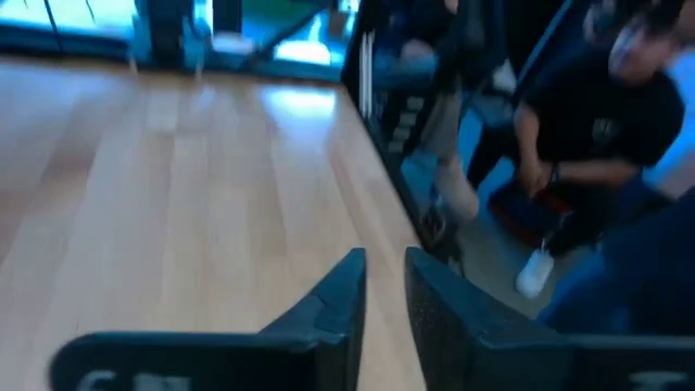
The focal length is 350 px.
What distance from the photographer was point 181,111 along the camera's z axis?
1.911 ft

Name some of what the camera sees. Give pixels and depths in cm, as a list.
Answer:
- person (588, 129): 122.2 cm

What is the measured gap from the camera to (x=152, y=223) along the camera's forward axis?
0.42 m

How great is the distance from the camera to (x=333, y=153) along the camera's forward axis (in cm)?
60.7

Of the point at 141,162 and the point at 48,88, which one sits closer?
the point at 141,162

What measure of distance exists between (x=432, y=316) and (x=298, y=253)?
37.5 centimetres

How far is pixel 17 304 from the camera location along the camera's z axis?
1.057 ft

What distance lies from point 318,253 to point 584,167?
125.6 centimetres

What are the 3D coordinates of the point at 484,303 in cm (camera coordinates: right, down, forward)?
(2.6, 2.1, 6.9)

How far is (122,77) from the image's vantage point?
60.6cm

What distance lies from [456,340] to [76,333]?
382 millimetres

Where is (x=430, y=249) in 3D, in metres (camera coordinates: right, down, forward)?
(0.112, 0.070, 0.494)

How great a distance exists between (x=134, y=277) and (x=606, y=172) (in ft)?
4.85

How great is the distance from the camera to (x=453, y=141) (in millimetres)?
1322

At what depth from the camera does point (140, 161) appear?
483 mm

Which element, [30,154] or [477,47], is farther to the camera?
[477,47]

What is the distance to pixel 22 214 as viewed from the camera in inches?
15.13

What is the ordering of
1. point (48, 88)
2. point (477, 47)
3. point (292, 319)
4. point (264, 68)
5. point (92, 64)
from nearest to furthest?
1. point (292, 319)
2. point (48, 88)
3. point (92, 64)
4. point (264, 68)
5. point (477, 47)
